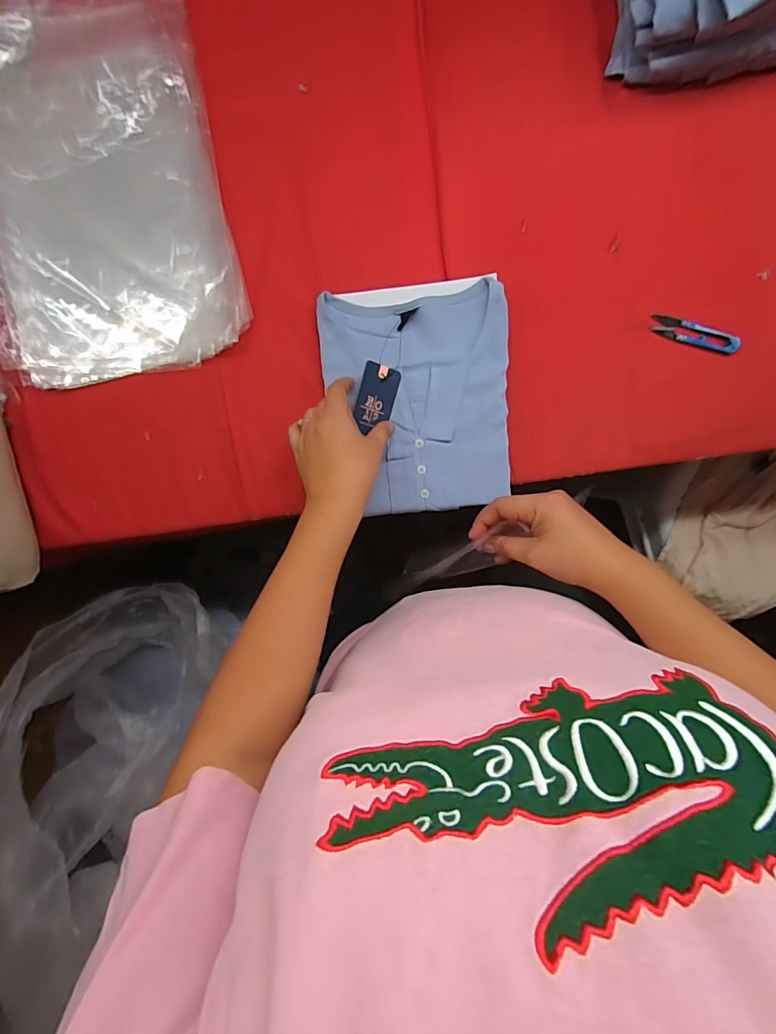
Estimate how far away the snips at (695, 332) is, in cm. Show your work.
Edges: (651, 323), (740, 347)
Physical size ≈ 10.7 cm
Size in the image = √((740 − 651)² + (347 − 323)²) = 92 px
Focal length ≈ 450 px
Distance from the camera = focal length × physical size / size in the image = 450 × 10.7 / 92 = 52.3 cm
